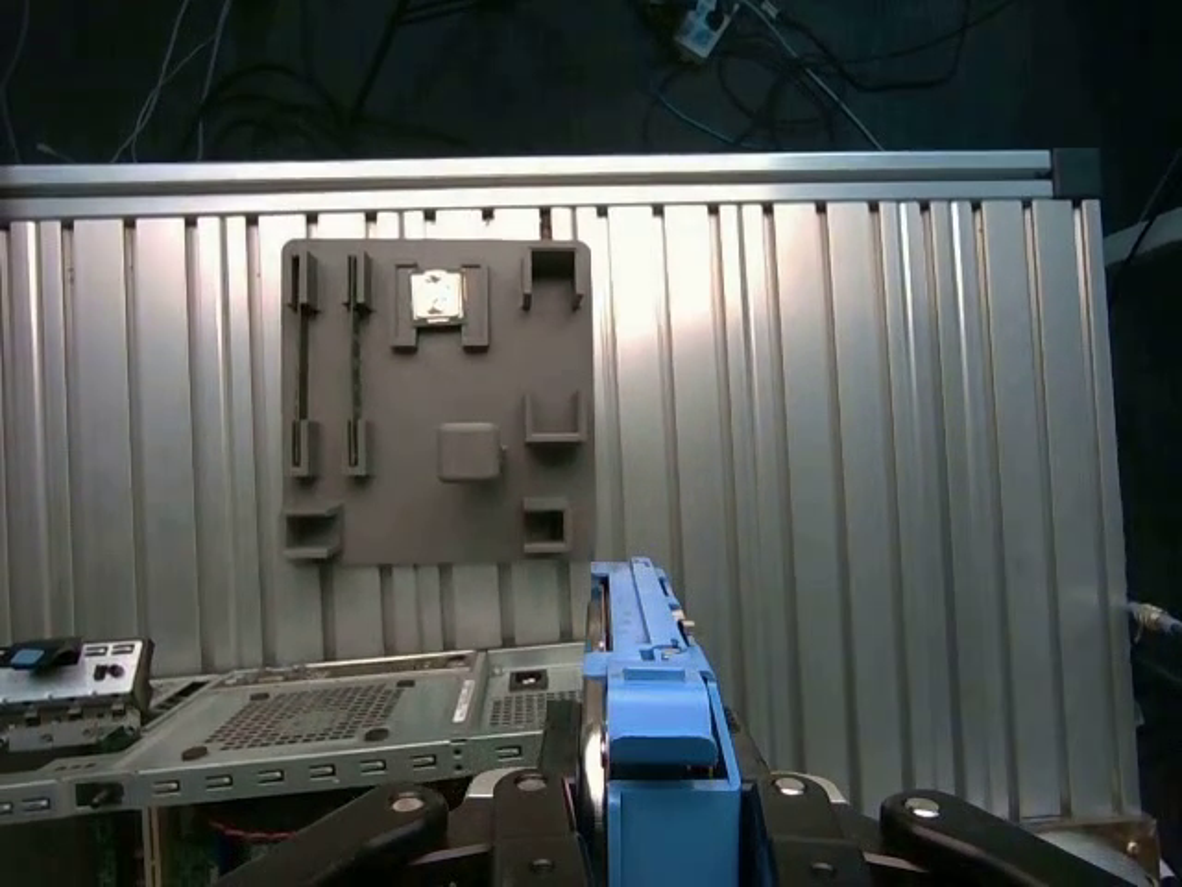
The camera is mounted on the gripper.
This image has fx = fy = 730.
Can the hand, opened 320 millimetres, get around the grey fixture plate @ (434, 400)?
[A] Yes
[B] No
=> A
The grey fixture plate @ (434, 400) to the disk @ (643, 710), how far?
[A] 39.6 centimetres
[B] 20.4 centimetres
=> A
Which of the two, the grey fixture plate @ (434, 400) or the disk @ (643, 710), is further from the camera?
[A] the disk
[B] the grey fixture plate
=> B
